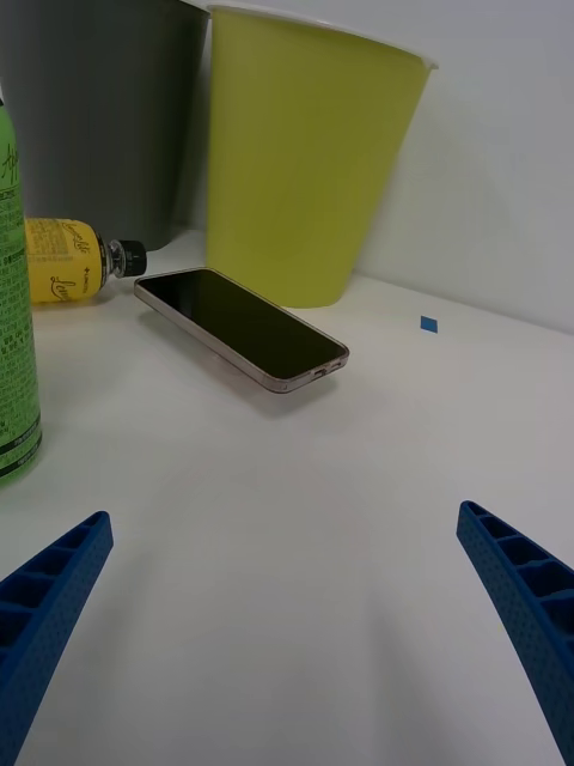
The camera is 18.8 centimeters above the table.
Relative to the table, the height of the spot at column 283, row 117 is 16.4 centimeters.
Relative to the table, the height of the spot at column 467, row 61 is 24.5 centimeters.
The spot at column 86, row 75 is 15.9 centimeters above the table.
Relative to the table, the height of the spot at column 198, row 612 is 0.0 centimeters.
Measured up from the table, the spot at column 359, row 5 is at 26.9 centimeters.
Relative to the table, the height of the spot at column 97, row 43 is 18.3 centimeters.
